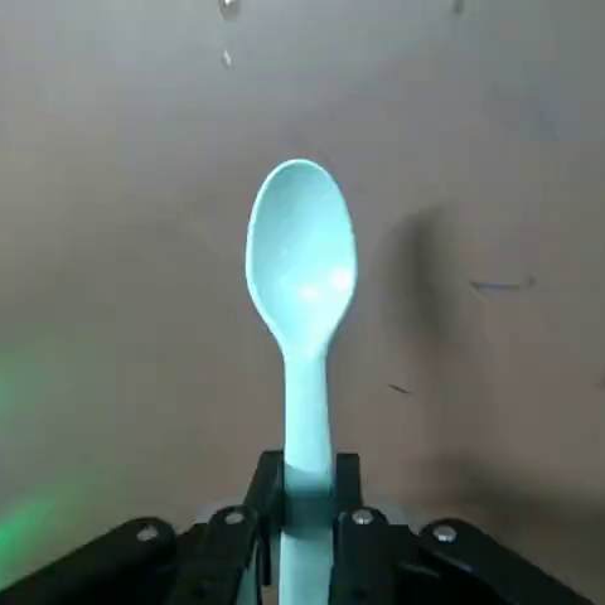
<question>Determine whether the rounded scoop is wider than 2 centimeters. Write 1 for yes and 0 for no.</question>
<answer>1</answer>
